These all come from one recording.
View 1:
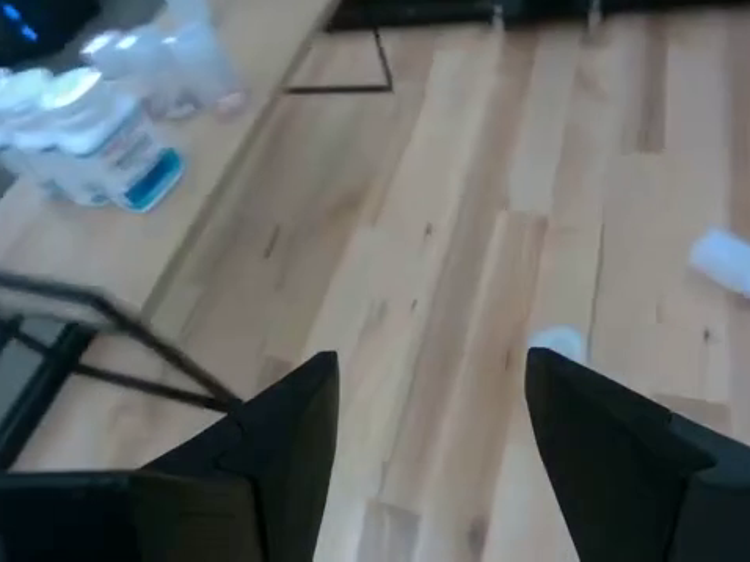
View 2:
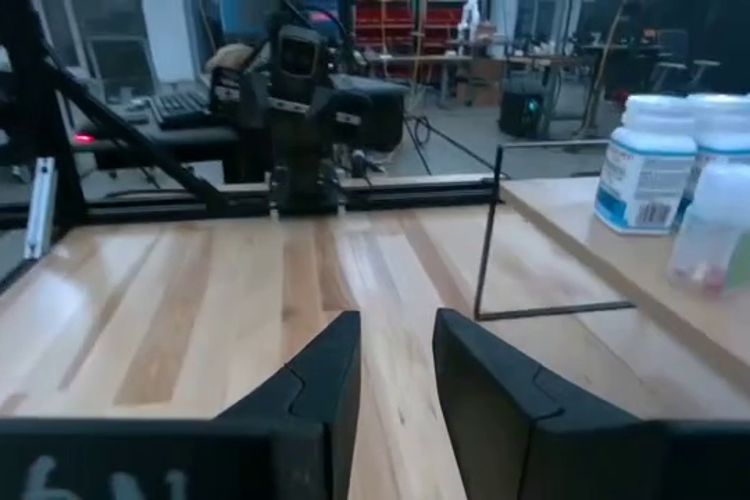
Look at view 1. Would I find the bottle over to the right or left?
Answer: left
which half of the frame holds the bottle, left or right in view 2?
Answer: right
